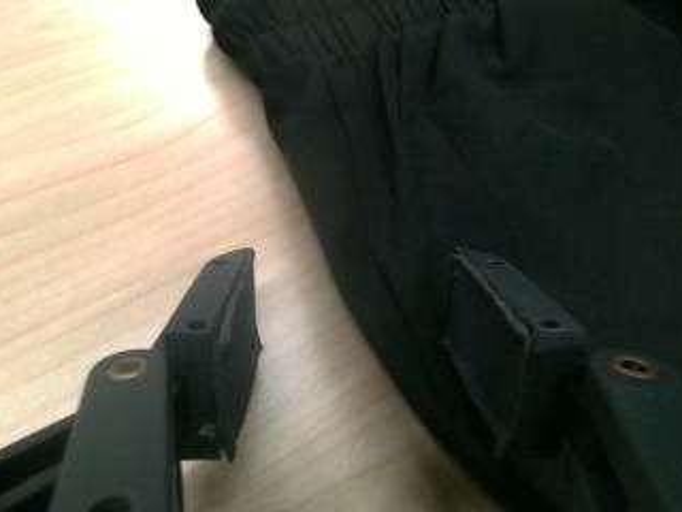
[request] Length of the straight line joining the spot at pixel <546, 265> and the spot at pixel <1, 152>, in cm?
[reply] About 15.2 centimetres, straight-line.
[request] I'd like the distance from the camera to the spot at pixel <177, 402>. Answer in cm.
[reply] It's 6.7 centimetres away.
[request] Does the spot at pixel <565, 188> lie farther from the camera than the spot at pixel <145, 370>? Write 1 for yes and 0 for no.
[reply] 1
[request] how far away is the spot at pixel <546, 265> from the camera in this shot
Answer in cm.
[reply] Somewhere near 11.9 centimetres.
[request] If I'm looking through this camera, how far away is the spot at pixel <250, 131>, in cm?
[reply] Its depth is about 13.8 centimetres.
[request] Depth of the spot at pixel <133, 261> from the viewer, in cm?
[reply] 11.7 centimetres or so.
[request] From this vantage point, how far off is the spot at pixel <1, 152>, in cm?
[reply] Around 12.5 centimetres.
